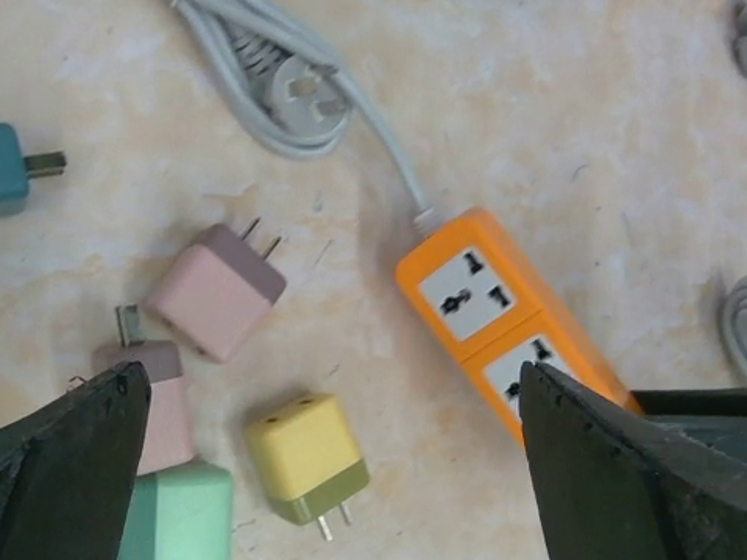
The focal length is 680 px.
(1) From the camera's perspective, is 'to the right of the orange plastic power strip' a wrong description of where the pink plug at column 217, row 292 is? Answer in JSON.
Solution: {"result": "yes"}
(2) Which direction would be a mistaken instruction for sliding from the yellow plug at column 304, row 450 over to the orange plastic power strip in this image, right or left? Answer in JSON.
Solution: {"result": "left"}
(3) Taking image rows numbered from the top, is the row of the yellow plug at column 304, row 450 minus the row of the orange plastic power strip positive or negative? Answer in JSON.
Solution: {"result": "positive"}
